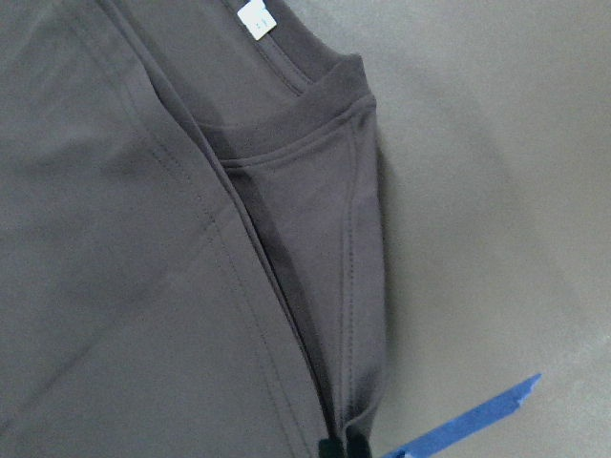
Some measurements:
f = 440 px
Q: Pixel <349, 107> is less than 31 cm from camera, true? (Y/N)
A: Y.
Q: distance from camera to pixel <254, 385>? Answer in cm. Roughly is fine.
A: About 22 cm from the camera.
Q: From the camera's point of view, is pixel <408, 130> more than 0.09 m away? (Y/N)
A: Y.
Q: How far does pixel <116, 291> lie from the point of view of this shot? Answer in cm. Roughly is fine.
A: Approximately 24 cm.
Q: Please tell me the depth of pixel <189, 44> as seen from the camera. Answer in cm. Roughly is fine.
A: Pixel <189, 44> sits about 22 cm away.
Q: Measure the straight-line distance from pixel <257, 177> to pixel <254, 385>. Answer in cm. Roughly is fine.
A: Around 10 cm, point to point.
